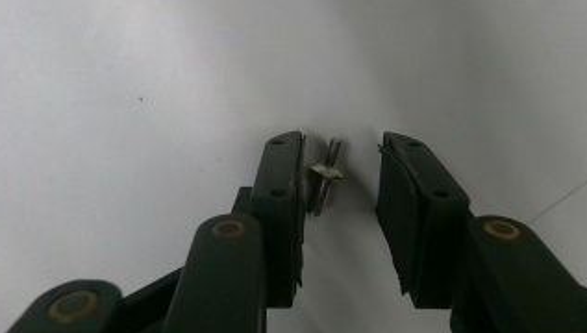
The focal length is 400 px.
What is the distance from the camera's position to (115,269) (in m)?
0.11

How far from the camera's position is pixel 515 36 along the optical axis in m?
0.10

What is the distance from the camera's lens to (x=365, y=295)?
0.11 m

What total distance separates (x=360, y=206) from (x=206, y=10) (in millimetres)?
67

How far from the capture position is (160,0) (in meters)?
0.11

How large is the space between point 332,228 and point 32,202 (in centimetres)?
8.2

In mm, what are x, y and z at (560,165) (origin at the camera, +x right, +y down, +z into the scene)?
(74, 0, 108)

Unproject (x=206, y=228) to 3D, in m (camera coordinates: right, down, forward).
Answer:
(-0.015, 0.011, 0.070)

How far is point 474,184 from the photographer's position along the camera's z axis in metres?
0.11

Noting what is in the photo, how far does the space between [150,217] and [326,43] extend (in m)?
0.07

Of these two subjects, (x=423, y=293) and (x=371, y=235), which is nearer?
(x=423, y=293)

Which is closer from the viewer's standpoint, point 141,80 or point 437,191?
point 437,191

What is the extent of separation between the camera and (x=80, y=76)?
0.354ft

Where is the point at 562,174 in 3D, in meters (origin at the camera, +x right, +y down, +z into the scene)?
(0.075, 0.002, 0.108)

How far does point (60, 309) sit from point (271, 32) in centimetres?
7.9

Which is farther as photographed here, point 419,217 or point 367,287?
point 367,287

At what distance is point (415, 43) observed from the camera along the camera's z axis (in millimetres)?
106

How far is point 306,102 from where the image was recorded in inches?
4.26

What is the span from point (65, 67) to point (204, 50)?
37mm

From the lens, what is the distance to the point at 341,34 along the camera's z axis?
0.348 feet

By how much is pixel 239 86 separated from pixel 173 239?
0.05m
